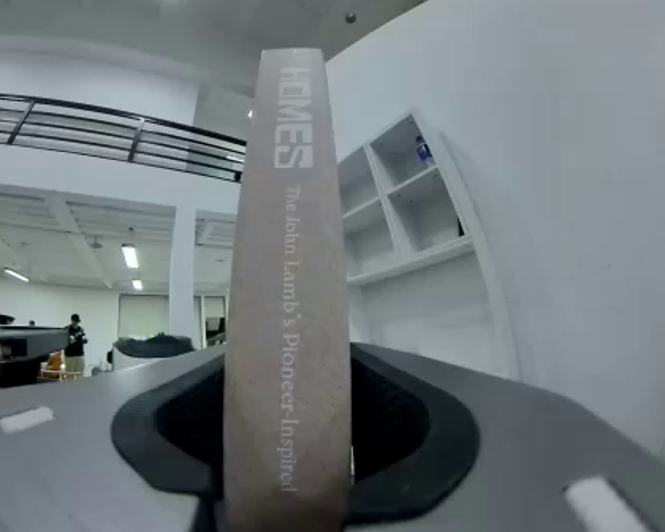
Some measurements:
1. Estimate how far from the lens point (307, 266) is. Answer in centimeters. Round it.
10 centimeters
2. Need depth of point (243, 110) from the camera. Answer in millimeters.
3869 millimeters
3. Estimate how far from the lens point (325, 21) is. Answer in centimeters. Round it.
317 centimeters
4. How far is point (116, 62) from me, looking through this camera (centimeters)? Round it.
203 centimeters
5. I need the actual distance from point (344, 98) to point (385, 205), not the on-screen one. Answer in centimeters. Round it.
126 centimeters
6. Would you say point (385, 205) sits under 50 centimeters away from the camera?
no
